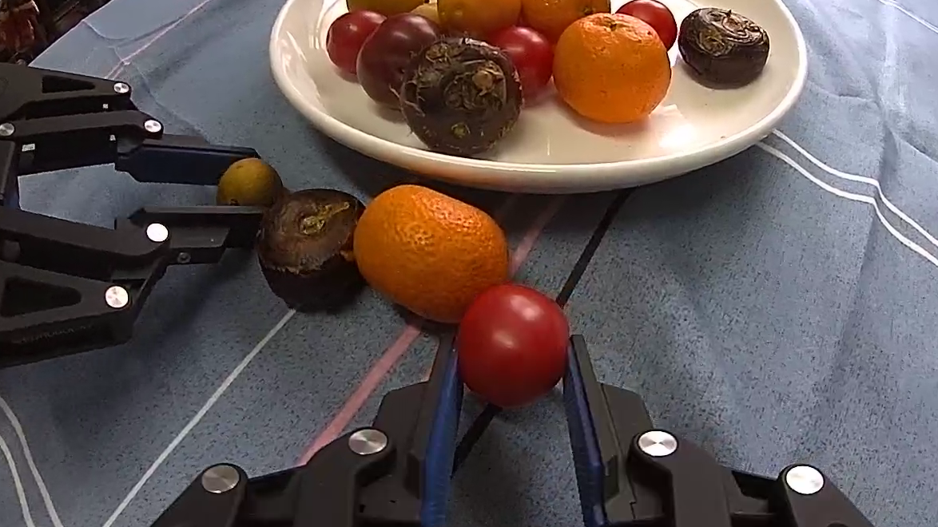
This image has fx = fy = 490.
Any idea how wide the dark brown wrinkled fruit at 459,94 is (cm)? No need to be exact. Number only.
4
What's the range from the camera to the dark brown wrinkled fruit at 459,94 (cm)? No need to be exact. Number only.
16
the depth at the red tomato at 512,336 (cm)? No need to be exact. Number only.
11
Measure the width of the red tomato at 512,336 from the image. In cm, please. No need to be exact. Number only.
3
